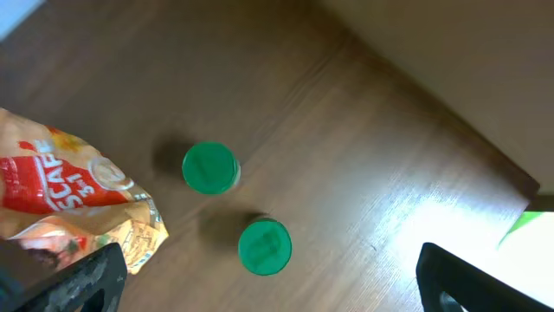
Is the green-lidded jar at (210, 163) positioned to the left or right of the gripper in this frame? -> Left.
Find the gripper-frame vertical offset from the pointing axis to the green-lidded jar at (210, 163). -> Down 82 millimeters.
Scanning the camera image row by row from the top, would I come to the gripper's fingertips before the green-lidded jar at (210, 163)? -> No.
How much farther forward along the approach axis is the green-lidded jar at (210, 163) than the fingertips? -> Around 238 millimeters.
